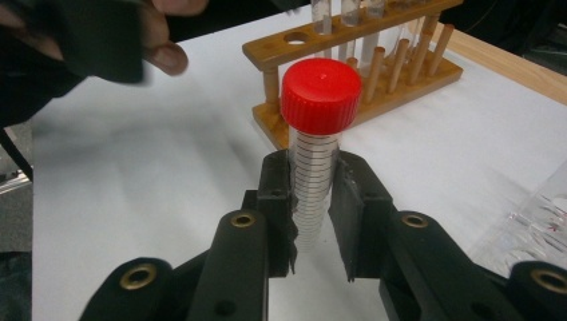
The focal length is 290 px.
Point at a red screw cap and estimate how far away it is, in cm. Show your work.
Pixel: (321, 84)
Edge pixels: (320, 59), (320, 134)
Span in pixels = 134 - 59 = 75 px
True span ≈ 1.7 cm
Distance from the camera = focal length * true span / span in pixels = 290 * 1.7 / 75 = 6.6 cm
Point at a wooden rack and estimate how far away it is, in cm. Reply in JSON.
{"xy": [391, 86], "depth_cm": 29.9}
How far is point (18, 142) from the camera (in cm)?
126.4
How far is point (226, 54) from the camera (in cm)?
40.7
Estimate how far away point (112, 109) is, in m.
0.335
